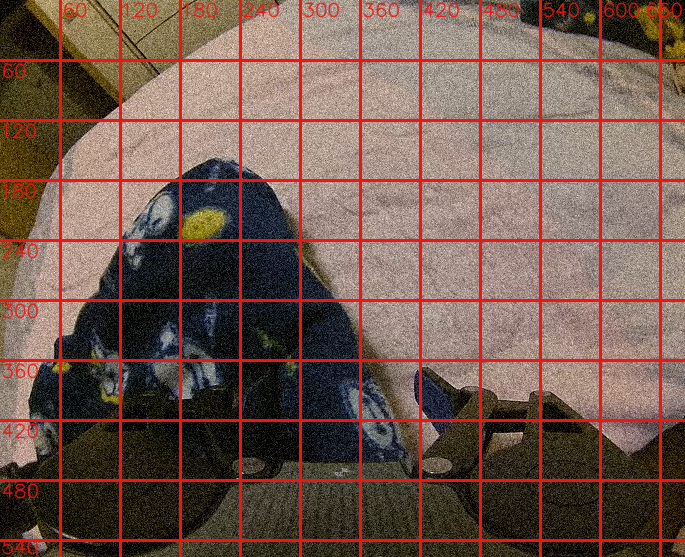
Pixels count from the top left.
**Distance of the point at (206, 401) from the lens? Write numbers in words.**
three inches

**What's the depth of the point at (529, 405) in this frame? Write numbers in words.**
three inches

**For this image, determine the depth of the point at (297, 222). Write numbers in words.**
eight inches

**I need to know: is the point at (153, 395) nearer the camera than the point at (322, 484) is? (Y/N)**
N

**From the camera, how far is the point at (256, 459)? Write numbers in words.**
two inches

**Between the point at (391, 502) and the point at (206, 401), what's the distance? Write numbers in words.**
three inches

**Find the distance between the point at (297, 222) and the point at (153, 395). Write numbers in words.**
six inches

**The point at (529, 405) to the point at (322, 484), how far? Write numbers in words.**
three inches

